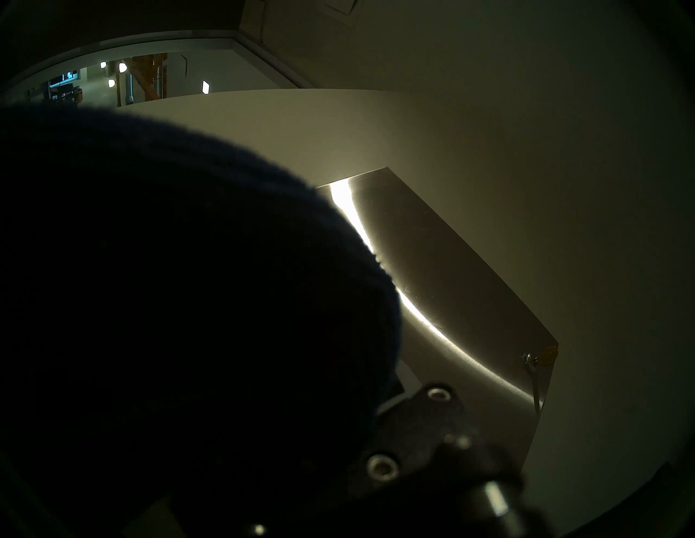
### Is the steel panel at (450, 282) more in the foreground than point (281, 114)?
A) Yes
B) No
A) Yes

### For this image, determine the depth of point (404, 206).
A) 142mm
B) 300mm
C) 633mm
B) 300mm

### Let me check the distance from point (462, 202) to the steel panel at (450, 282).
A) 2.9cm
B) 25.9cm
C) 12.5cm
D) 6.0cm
B) 25.9cm

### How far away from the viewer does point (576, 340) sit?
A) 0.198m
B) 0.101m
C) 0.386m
C) 0.386m

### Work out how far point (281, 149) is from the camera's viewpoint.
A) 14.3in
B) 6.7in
A) 14.3in

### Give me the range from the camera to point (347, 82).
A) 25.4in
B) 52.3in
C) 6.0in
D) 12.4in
B) 52.3in

